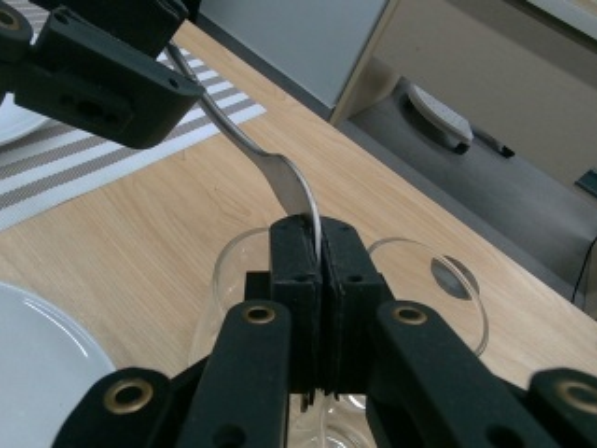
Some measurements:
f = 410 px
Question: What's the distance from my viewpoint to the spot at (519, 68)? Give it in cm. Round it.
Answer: Roughly 122 centimetres from the viewpoint.

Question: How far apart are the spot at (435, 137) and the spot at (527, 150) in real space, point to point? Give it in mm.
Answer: Somewhere around 636 millimetres.

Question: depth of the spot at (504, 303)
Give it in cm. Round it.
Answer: The spot at (504, 303) sits about 37 centimetres away.

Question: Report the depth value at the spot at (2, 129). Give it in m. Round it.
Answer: It's 0.26 metres away.

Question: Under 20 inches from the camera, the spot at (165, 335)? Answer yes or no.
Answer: yes

